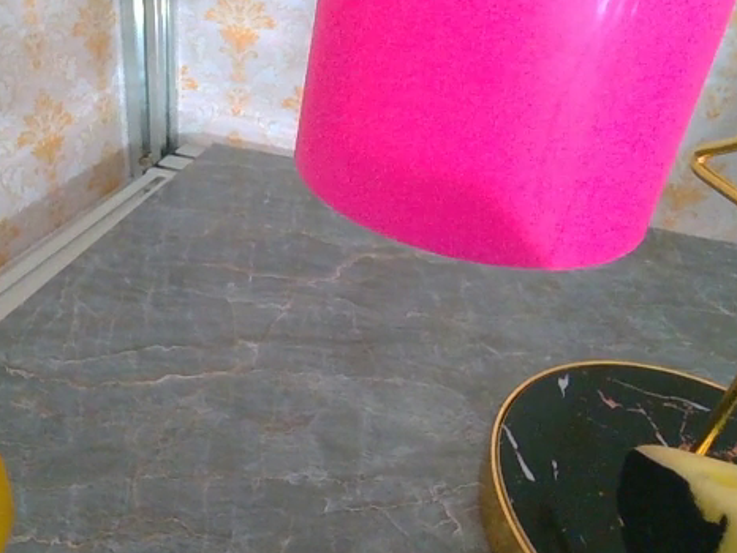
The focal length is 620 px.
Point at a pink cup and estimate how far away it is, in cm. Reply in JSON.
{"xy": [530, 46], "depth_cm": 10.1}
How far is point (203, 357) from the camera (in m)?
0.296
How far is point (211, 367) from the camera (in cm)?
29.1
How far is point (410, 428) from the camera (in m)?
0.267
